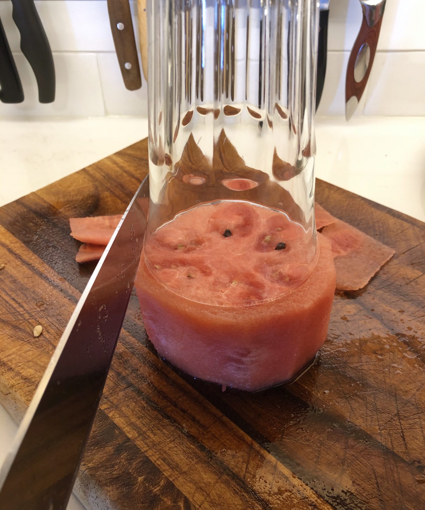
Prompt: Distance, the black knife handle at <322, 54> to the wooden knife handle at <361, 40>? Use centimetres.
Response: approx. 3.2 cm

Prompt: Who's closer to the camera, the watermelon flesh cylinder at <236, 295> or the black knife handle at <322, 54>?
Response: the watermelon flesh cylinder

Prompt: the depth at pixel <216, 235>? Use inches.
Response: approx. 16.1 in

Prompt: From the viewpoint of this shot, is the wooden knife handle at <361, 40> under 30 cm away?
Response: nope

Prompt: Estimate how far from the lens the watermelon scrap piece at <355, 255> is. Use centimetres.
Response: approx. 47.4 cm

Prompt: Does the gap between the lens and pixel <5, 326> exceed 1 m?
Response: nope

